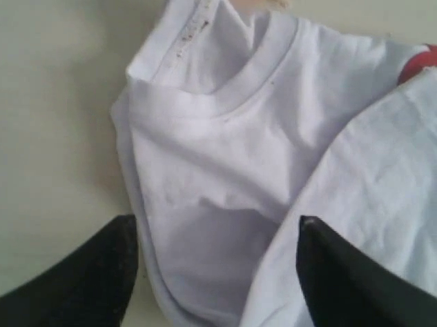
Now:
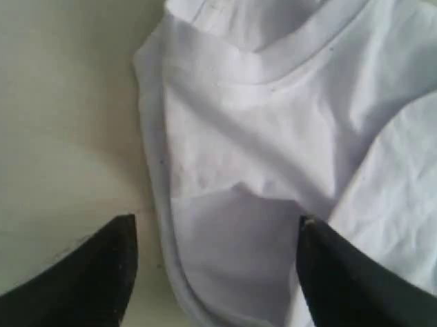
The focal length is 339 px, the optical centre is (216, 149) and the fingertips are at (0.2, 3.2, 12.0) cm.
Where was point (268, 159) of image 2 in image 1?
[225, 176]
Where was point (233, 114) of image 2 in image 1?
[188, 143]
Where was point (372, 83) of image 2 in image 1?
[315, 105]
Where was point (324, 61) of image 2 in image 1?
[268, 93]
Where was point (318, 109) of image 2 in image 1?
[271, 131]
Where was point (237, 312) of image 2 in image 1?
[209, 309]
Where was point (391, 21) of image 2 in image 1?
[320, 53]
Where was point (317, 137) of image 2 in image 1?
[271, 154]
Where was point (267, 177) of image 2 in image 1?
[228, 192]
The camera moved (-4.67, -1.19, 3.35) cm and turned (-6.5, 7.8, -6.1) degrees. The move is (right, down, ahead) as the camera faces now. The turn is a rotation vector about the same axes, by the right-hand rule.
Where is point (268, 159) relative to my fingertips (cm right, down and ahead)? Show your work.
Same point in image 1: (225, 176)
Lens distortion: small
Without the rotation = (225, 176) rotated by (6.5, -7.8, 6.1) degrees = (178, 136)
Disparity in x = 178 − 268 = -90 px
Pixels from centre = 178 − 216 = -38 px
Depth = (focal length × move right − pixels from centre × move ahead) / disparity = (339 × (-4.67) − (-38) × 3.35) / (-90) = (-1583.13 − (-127.3)) / (-90) = -1455.83 / (-90) = 16.2 cm
Right of the camera = (x − centre x) × depth / focal length = (268 − 216) × 16.2 / 339 = 2.5 cm
Down from the camera = (y − centre y) × depth / focal length = (159 − 149) × 16.2 / 339 = 0.5 cm
Offset = (right, down, depth) − fingertips = (2.5, 0.5, 16.2) − (0.2, 3.2, 12.0) = (2.3, -2.7, 4.2) cm
Is that point where the fingertips would close? no
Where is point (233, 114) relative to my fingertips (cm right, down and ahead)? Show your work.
Same point in image 1: (188, 143)
Lens distortion: small
Without the rotation = (188, 143) rotated by (6.5, -7.8, 6.1) degrees = (143, 98)
Disparity in x = 143 − 233 = -90 px
Pixels from centre = 143 − 216 = -73 px
Depth = (focal length × move right − pixels from centre × move ahead) / disparity = (339 × (-4.67) − (-73) × 3.35) / (-90) = (-1583.13 − (-244.55)) / (-90) = -1338.58 / (-90) = 14.9 cm
Right of the camera = (x − centre x) × depth / focal length = (233 − 216) × 14.9 / 339 = 0.7 cm
Down from the camera = (y − centre y) × depth / focal length = (114 − 149) × 14.9 / 339 = -1.5 cm
Offset = (right, down, depth) − fingertips = (0.7, -1.5, 14.9) − (0.2, 3.2, 12.0) = (0.5, -4.7, 2.9) cm
Is that point where the fingertips would close? no
